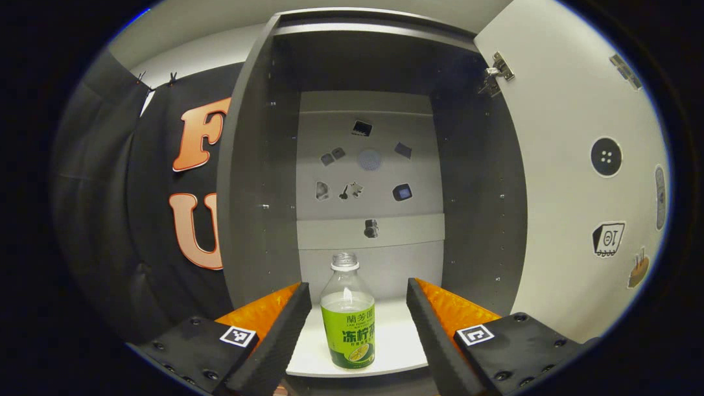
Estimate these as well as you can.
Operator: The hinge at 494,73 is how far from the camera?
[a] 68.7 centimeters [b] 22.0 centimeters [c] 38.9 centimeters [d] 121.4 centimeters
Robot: [b] 22.0 centimeters
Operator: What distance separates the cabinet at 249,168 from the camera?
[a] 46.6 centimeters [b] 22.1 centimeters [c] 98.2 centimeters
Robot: [b] 22.1 centimeters
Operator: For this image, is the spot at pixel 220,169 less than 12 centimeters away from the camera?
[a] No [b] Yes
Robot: [a] No
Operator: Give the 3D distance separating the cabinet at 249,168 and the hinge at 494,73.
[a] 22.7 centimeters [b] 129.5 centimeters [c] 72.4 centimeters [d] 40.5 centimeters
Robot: [d] 40.5 centimeters
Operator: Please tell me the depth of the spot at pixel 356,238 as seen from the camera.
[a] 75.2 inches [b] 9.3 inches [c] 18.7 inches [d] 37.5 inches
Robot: [c] 18.7 inches
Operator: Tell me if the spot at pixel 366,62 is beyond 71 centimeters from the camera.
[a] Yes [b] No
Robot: [b] No
